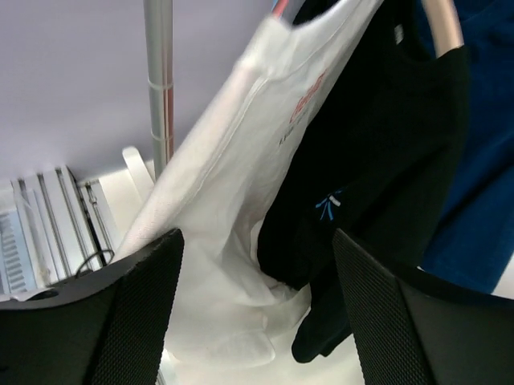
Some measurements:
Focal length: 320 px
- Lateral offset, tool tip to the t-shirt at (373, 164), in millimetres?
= right by 106
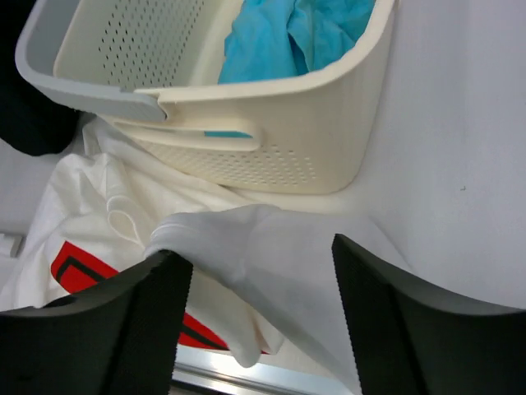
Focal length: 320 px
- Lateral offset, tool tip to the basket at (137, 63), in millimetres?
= left by 136
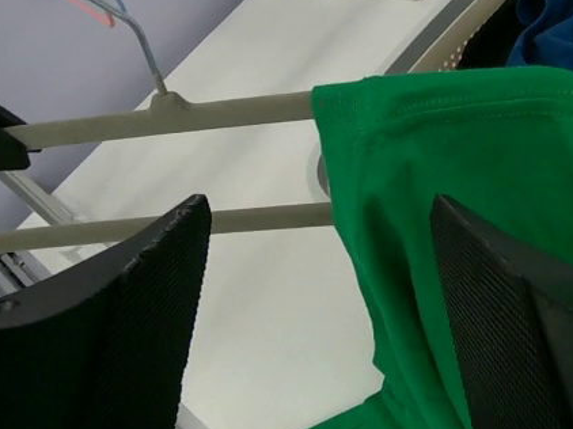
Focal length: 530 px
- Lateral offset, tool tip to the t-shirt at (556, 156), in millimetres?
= right by 85
